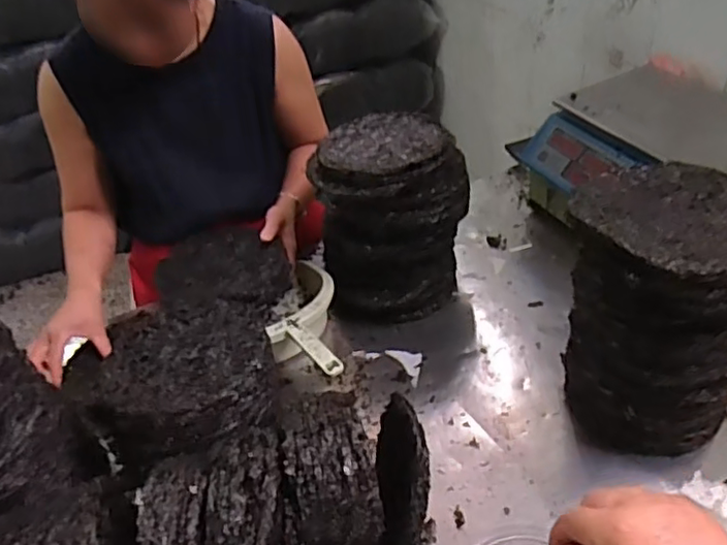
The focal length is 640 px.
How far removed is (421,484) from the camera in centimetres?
60.7

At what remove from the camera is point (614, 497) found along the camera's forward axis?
38.1cm

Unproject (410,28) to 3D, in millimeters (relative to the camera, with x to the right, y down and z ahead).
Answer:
(145, -752, 1961)

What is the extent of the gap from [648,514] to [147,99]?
90.6 centimetres

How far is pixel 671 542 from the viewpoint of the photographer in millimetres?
342

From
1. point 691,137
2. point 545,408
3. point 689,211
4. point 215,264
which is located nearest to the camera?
point 689,211

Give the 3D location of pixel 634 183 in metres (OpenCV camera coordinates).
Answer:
(0.313, -0.103, 0.724)

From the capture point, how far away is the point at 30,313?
2071 millimetres

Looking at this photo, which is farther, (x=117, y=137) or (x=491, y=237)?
(x=491, y=237)

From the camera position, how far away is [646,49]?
1284 mm

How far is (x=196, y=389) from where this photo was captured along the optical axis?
0.719m

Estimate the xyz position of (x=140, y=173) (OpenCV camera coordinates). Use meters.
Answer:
(-0.356, -0.158, 1.039)

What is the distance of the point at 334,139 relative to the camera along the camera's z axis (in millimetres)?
977

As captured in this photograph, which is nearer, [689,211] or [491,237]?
[689,211]

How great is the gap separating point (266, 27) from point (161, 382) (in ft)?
1.957

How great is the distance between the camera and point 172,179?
1.049m

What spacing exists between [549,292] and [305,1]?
1.258 metres

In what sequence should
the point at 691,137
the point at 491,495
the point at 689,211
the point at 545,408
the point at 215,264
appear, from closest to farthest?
the point at 689,211, the point at 491,495, the point at 545,408, the point at 215,264, the point at 691,137

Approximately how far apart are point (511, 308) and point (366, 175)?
12.97 inches

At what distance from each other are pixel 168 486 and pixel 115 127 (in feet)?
2.063

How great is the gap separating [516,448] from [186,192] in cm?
65.4

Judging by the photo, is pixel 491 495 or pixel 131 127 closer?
pixel 491 495

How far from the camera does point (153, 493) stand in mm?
591
